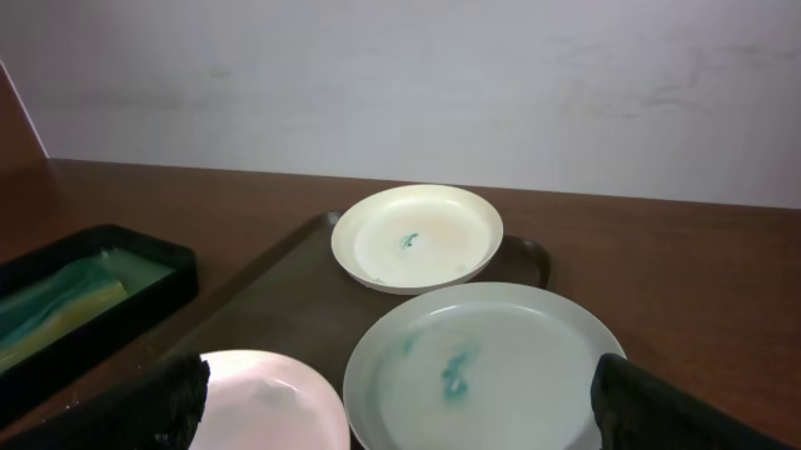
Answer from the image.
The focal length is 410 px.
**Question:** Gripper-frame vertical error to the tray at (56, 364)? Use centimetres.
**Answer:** Down by 15.6 centimetres

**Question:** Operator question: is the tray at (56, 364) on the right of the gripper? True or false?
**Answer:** False

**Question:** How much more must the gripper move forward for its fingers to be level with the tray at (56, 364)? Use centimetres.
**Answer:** 16.2 centimetres

